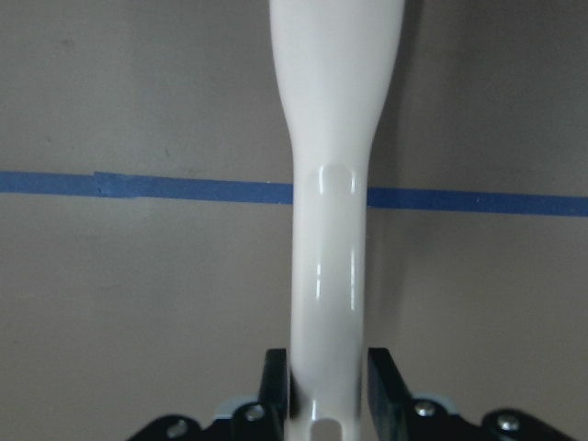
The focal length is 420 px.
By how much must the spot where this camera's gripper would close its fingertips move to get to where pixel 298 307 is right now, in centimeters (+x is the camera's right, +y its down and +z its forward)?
(-1.1, -3.1, -2.4)

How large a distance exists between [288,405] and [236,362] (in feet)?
0.307

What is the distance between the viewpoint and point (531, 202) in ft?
0.645

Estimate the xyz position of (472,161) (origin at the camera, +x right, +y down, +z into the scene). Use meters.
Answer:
(0.077, -0.025, 0.188)

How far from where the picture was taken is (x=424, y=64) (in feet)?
0.563

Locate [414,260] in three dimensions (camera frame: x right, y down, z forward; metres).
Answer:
(0.056, 0.021, 0.205)

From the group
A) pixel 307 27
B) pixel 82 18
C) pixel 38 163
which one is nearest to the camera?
pixel 307 27

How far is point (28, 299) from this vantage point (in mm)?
205

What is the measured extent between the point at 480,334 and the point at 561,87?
4.97 inches

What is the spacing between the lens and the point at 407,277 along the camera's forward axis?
209 millimetres

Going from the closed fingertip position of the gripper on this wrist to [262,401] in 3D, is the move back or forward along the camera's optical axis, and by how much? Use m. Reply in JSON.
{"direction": "back", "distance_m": 0.041}

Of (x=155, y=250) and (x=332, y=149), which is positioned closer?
(x=332, y=149)

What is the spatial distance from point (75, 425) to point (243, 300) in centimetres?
12.6

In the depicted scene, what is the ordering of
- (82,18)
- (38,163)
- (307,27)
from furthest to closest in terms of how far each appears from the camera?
(38,163) > (82,18) > (307,27)

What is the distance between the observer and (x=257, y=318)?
0.214m

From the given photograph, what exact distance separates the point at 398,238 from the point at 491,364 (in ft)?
0.316

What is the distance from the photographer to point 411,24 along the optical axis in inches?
6.53

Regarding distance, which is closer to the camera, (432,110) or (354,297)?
(354,297)

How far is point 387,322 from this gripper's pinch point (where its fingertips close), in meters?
0.068

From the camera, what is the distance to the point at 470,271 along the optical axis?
209mm

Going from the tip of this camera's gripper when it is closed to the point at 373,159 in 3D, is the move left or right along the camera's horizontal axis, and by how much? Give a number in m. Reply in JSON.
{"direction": "right", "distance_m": 0.021}

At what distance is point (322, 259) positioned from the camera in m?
0.130

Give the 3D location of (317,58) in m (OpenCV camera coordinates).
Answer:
(0.005, -0.045, 0.119)

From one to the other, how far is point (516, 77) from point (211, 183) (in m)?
0.136

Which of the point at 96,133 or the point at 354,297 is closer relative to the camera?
the point at 354,297

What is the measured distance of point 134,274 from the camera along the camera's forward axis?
0.202 metres

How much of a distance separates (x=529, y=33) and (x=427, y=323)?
0.462 feet
